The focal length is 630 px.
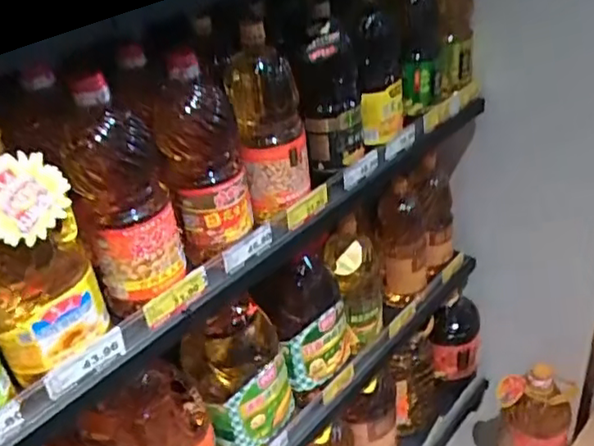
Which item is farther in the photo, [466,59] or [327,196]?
[466,59]

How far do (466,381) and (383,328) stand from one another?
1.491 feet

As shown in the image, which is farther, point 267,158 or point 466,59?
point 466,59

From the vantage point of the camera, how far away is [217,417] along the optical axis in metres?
0.99

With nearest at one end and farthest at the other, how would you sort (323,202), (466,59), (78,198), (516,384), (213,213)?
(78,198), (213,213), (323,202), (466,59), (516,384)

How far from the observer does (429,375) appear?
1.51m

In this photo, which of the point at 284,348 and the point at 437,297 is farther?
the point at 437,297

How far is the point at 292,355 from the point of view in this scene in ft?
3.53

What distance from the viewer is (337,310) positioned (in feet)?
3.76

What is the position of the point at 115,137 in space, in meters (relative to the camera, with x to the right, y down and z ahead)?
(-0.196, -0.092, 0.676)

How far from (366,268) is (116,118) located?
2.072ft

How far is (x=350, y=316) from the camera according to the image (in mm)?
1200

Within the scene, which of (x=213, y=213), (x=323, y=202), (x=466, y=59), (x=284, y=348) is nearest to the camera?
(x=213, y=213)

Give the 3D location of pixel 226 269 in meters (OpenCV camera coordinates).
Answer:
(-0.094, 0.062, 0.837)

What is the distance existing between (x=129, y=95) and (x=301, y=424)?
2.134ft

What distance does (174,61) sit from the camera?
2.399ft

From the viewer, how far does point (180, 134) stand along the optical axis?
2.455 feet

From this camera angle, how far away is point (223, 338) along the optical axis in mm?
1016

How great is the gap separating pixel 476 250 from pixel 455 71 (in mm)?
711

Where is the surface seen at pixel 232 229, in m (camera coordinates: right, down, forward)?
(-0.086, 0.009, 0.835)

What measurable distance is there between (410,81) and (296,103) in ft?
1.05

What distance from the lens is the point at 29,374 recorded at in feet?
2.21

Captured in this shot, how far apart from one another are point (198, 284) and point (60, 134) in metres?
0.25
